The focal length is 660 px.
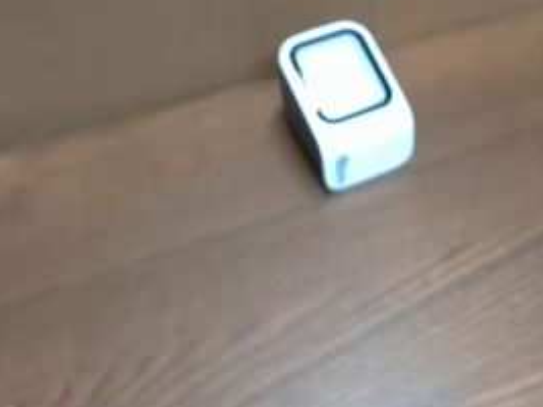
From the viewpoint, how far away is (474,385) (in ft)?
1.570

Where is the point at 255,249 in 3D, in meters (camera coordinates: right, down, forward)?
(-0.013, 0.039, 0.563)

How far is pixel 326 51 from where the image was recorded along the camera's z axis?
57.9cm

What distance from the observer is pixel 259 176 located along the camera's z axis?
2.002 feet

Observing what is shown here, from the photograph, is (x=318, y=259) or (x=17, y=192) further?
(x=17, y=192)

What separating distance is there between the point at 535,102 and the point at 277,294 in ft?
1.091

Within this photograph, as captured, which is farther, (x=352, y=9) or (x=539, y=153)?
(x=352, y=9)

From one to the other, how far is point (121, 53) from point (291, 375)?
33.4 cm

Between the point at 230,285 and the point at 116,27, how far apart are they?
25.3cm

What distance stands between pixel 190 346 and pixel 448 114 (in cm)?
33.4

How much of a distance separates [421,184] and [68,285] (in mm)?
317

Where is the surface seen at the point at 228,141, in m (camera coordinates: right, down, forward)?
(-0.040, -0.059, 0.638)

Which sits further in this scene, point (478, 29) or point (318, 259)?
point (478, 29)

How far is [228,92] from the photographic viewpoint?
67.9 centimetres

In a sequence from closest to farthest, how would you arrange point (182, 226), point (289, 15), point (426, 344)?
point (426, 344) < point (182, 226) < point (289, 15)

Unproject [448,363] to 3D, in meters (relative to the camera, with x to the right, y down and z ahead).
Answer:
(0.134, 0.121, 0.491)

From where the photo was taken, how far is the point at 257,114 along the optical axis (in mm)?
657

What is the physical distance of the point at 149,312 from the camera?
53.5 centimetres

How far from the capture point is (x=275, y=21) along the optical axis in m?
0.646

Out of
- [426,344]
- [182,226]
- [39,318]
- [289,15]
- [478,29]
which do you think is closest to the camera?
[426,344]

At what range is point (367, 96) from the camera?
1.862ft

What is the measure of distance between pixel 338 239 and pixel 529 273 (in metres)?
0.161

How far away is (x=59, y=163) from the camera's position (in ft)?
2.082
